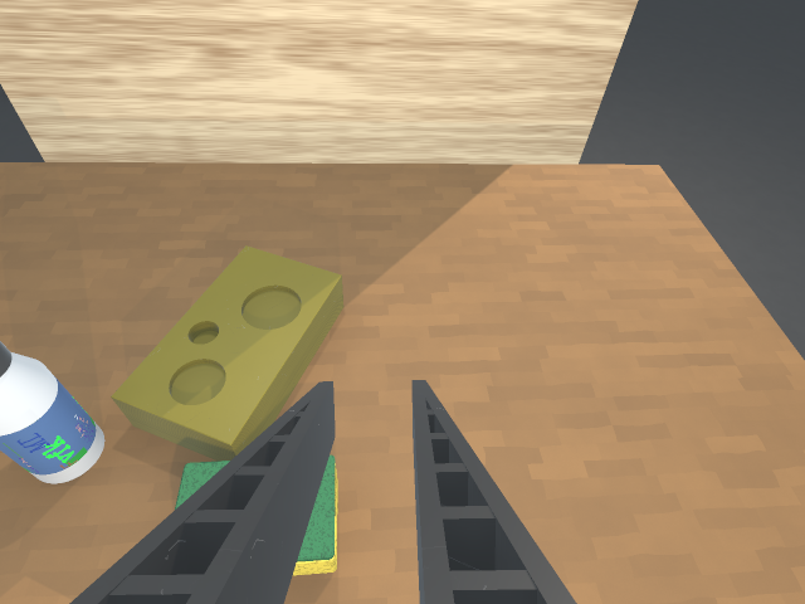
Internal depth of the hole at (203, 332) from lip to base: 1.2 centimeters
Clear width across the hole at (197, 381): 3.7 centimeters
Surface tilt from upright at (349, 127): 0°
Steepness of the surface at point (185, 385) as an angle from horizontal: 0°
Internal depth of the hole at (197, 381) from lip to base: 0.6 centimeters
